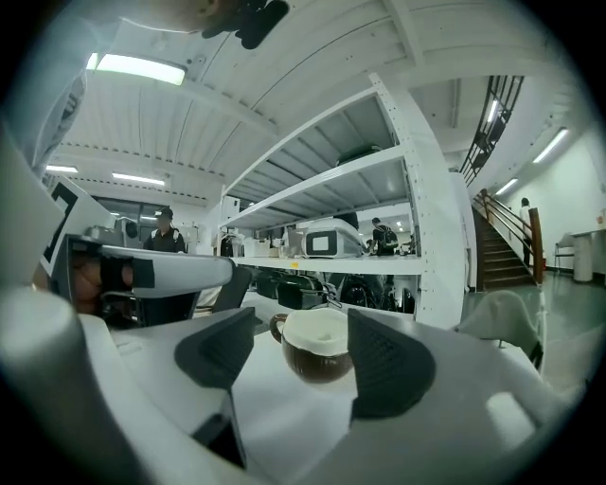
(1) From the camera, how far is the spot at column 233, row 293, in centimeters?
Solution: 76.3 cm.
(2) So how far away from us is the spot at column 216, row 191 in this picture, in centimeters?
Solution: 362.6 cm.
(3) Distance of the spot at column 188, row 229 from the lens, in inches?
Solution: 140.0 in.
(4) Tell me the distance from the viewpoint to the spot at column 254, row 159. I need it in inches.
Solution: 91.2 in.
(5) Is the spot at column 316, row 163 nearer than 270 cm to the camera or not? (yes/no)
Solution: Yes.
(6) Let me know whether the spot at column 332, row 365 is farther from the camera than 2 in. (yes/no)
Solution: Yes.
